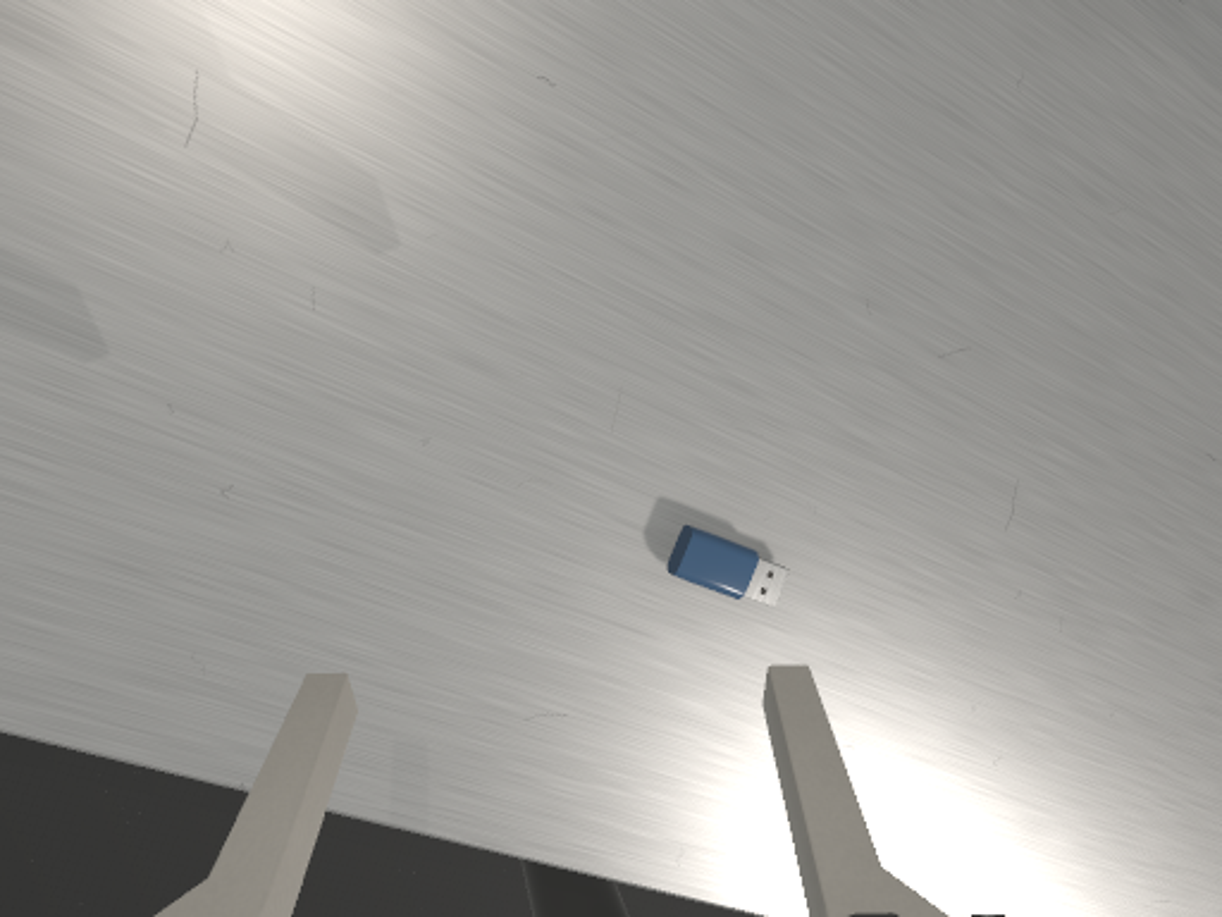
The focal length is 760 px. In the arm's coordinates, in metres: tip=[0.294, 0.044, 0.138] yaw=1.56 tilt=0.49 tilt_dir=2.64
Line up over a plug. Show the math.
Plug: at (726, 567)
Spot straight below the gripper: (510, 580)
Gap right in the image: about 0.060 m
Gap up in the image: about 0.001 m
Image right, in the arm's axes = (cos(yaw), sin(yaw)) = (cos(1.56), sin(1.56)) = (0.011, 1.000)
Image up, in the arm's axes = (-sin(yaw), cos(yaw)) = (-1.000, 0.011)
Move = gap right * image right + gap up * image up = 0.060 * (0.011, 1.000) + 0.001 * (-1.000, 0.011) = (0.000, 0.060) m
Goal = tip + move = (0.294, 0.044) + (0.000, 0.060) = (0.294, 0.104) m
Distance to move = sqrt(0.000^2 + 0.060^2) = 0.060 m
Lined up before the move (within 0.02 m)? 0.060 >= 0.02, so no
